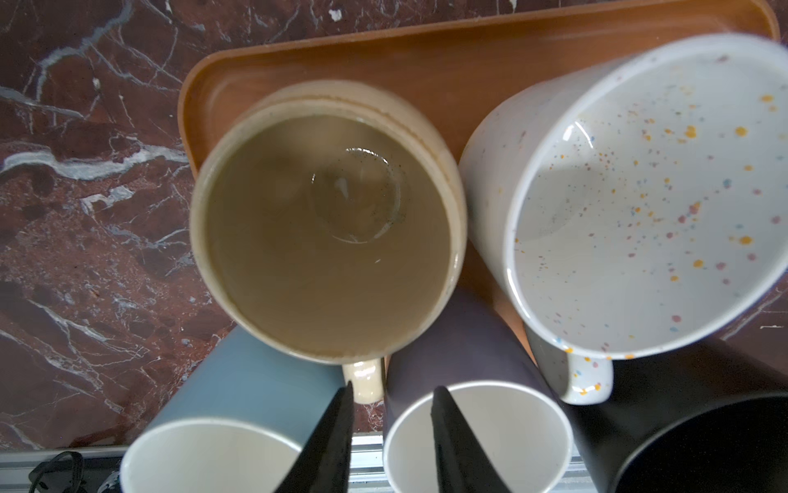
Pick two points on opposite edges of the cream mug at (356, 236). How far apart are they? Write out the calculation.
True size ≈ 8.3 cm
Edges: (218, 143), (448, 299)
Size in pixels = √((448 - 218)² + (299 - 143)²) = 278 px
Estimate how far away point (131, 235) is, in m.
0.184
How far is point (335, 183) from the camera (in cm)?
15.9
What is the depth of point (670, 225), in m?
0.113
